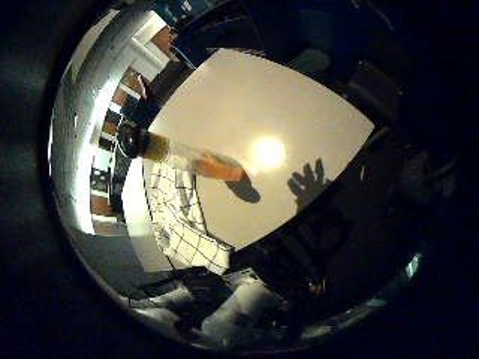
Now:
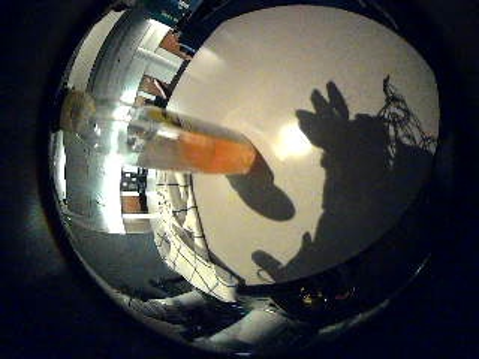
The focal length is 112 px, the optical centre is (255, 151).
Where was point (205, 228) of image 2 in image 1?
[205, 216]
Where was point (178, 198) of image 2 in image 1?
[185, 197]
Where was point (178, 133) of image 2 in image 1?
[221, 165]
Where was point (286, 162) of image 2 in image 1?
[257, 176]
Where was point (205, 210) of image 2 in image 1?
[208, 203]
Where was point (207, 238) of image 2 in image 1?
[206, 223]
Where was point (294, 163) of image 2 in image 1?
[260, 176]
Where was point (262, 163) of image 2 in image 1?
[246, 176]
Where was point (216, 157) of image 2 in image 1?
[231, 173]
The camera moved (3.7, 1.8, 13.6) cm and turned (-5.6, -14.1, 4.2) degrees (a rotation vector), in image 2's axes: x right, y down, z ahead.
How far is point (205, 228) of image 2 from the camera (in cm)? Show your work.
Match in image 1: (205, 216)
Lens distortion: too large to triangulate
Depth by eye ≈ 16.1 cm
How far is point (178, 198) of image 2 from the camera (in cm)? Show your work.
Match in image 1: (185, 197)
Lens distortion: too large to triangulate
Depth by eye ≈ 19.3 cm
